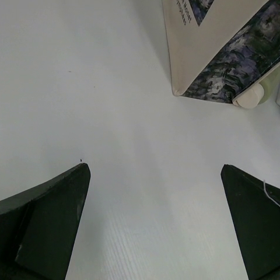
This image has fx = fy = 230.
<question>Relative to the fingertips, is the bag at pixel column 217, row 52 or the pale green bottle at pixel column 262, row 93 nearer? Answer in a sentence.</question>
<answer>Between the bag at pixel column 217, row 52 and the pale green bottle at pixel column 262, row 93, the end effector is closest to the bag.</answer>
